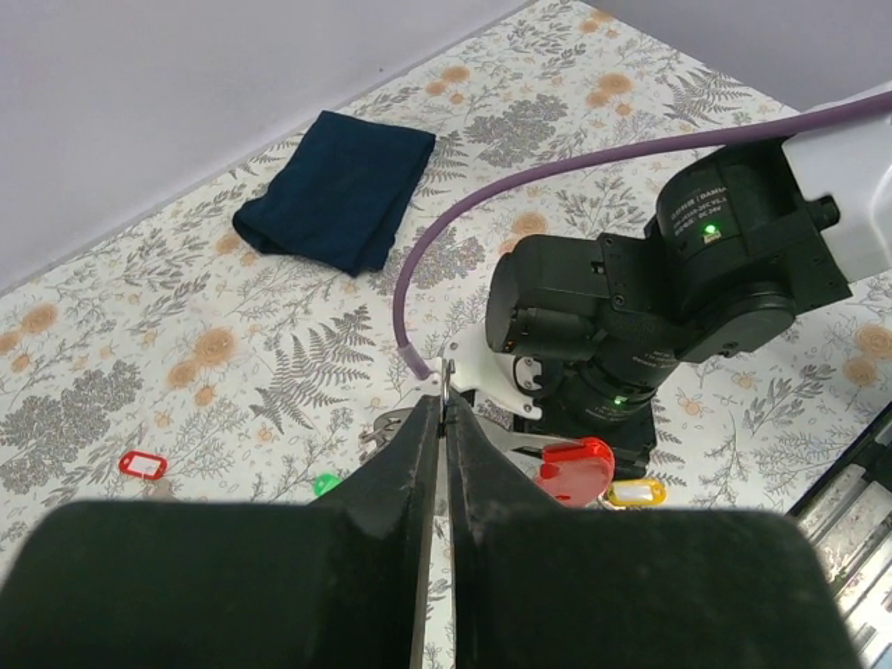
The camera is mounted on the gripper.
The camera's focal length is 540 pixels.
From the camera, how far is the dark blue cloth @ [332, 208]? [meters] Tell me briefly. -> Looking through the camera, the dark blue cloth @ [332, 208] is about 0.614 m away.
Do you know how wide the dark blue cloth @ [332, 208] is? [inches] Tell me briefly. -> The dark blue cloth @ [332, 208] measures 6.0 in across.
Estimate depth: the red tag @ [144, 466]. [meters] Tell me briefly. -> Relative to the camera, the red tag @ [144, 466] sits at a depth of 0.499 m.
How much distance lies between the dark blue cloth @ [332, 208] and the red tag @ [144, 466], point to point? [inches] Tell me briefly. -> The distance of the dark blue cloth @ [332, 208] from the red tag @ [144, 466] is about 12.9 in.
